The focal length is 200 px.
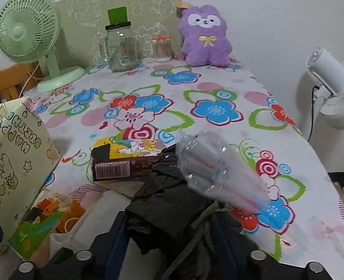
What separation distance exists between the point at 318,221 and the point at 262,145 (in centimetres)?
11.9

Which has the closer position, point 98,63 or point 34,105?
point 34,105

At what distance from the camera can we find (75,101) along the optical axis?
0.41m

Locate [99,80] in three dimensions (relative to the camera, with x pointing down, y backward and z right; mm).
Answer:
(-162, -500, -191)

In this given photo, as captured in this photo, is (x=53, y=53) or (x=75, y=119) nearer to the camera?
(x=75, y=119)

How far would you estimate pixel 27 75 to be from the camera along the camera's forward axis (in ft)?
2.02

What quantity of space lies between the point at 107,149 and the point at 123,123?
13.4 cm

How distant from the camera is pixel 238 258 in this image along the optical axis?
0.07 meters

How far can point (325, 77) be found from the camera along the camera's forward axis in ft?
1.59

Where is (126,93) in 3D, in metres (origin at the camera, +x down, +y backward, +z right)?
(-0.098, -0.403, -0.093)

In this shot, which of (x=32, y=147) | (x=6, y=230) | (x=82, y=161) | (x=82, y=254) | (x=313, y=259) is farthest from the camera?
(x=82, y=161)

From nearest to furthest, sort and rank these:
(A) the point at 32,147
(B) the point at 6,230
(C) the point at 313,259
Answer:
(C) the point at 313,259
(B) the point at 6,230
(A) the point at 32,147

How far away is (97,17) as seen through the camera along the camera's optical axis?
1.846 feet

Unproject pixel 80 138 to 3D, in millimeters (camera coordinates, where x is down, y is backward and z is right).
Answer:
(-5, -282, -137)

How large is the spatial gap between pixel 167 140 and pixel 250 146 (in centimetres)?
10.5

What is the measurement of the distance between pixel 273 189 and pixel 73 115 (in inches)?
13.73

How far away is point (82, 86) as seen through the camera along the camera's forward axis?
0.49 metres

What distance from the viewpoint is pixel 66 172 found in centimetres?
22.4

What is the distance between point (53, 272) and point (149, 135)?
0.22 metres

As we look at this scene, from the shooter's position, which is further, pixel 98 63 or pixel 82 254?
pixel 98 63

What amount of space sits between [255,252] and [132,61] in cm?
55.8

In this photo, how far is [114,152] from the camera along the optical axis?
0.17 metres

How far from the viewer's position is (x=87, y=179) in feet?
0.70
